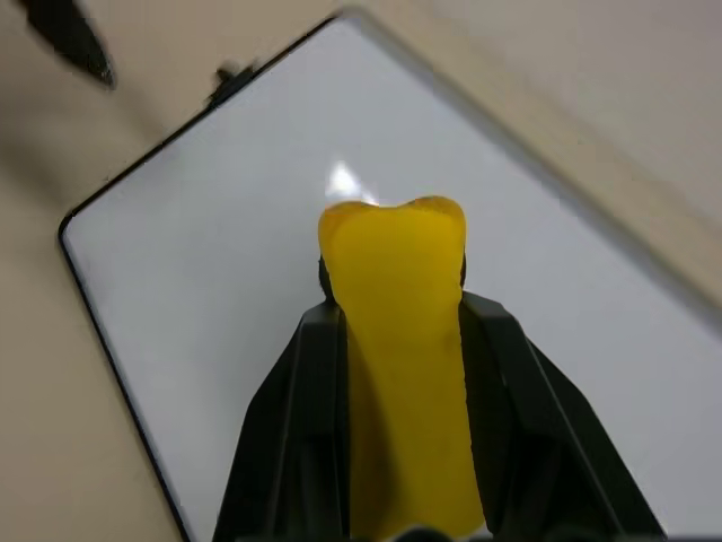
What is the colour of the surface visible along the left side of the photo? The surface along the left side is beige.
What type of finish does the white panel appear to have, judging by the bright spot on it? A smooth, glossy finish
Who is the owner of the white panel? The photo does not show who owns the white panel, so I cannot tell.
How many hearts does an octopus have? Three hearts
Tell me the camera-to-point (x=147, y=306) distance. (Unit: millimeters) 204 millimetres
